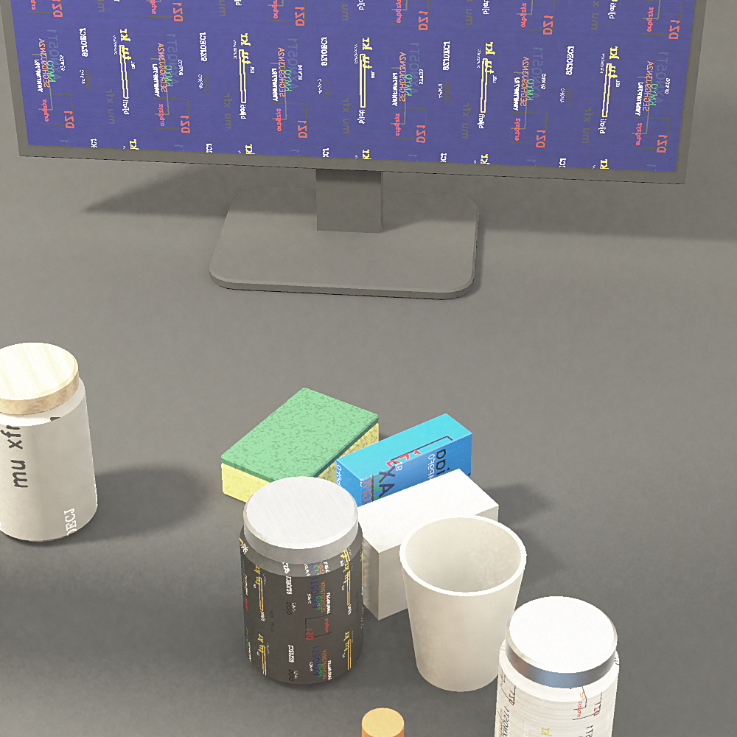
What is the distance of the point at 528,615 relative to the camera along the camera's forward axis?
0.895 m

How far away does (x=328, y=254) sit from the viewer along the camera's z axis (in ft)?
4.596

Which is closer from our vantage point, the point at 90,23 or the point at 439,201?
the point at 90,23

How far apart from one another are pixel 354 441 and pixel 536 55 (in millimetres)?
373

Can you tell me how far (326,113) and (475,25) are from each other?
144 millimetres

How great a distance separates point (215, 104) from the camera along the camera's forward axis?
1368 millimetres

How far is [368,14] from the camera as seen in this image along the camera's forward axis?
1313mm

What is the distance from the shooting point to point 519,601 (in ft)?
3.454

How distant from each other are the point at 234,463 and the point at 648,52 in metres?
0.478

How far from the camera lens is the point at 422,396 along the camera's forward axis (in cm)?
124.4

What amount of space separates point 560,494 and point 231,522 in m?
0.226

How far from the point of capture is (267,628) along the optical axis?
3.171 feet

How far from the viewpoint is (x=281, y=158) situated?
1.390 m

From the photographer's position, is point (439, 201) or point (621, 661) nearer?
point (621, 661)

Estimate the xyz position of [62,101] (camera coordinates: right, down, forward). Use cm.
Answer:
(-25.3, -22.1, 137.9)

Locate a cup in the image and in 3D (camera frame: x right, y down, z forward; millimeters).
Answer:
(458, 620), at (51, 143, 945)

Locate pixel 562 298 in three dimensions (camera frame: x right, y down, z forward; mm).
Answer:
(158, -57, 1361)

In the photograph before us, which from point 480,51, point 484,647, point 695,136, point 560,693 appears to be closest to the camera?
point 560,693
